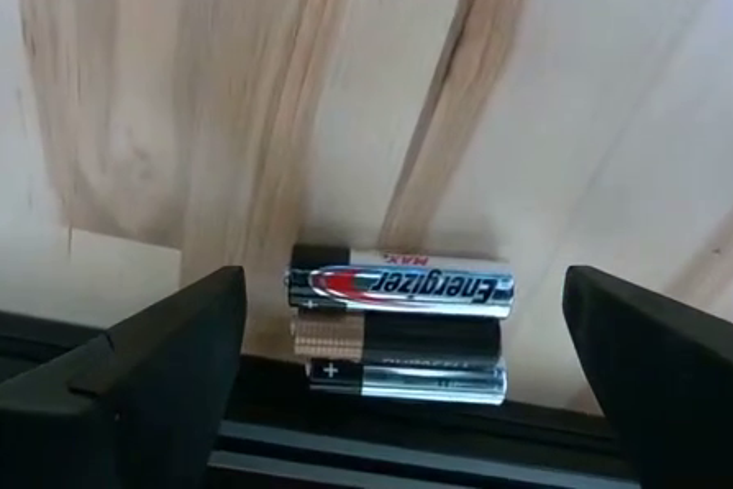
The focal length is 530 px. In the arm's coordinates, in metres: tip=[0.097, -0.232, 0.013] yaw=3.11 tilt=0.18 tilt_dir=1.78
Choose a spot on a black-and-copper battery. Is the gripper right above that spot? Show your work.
Black-and-copper battery: at (377, 338)
Spot straight below the gripper: (405, 291)
Offset right in the image ≈ -0.006 m
Offset up in the image ≈ -0.011 m
Image right, in the arm's axes = (cos(yaw), sin(yaw)) = (cos(3.11), sin(3.11)) = (-1.000, 0.032)
Image up, in the arm's axes = (-sin(yaw), cos(yaw)) = (-0.032, -1.000)
Move = offset right × image right + offset up × image up = -0.006 × (-1.000, 0.032) + (-0.011) × (-0.032, -1.000) = (0.006, 0.011) m
New position = tip + move = (0.097, -0.232) + (0.006, 0.011) = (0.103, -0.221) m
Distance to move = √(0.006² + 0.011²) = 0.013 m
Lined up (within 0.02 m)? 0.013 < 0.02, so yes
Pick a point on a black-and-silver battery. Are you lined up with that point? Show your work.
Black-and-silver battery: at (341, 278)
Spot straight below the gripper: (405, 291)
Offset right in the image ≈ -0.013 m
Offset up in the image ≈ 0.006 m
Image right, in the arm's axes = (cos(yaw), sin(yaw)) = (cos(3.11), sin(3.11)) = (-1.000, 0.032)
Image up, in the arm's axes = (-sin(yaw), cos(yaw)) = (-0.032, -1.000)
Move = offset right × image right + offset up × image up = -0.013 × (-1.000, 0.032) + 0.006 × (-0.032, -1.000) = (0.013, -0.006) m
New position = tip + move = (0.097, -0.232) + (0.013, -0.006) = (0.110, -0.238) m
Distance to move = √(0.013² + (-0.006)²) = 0.014 m
Lined up (within 0.02 m)? 0.014 < 0.02, so yes
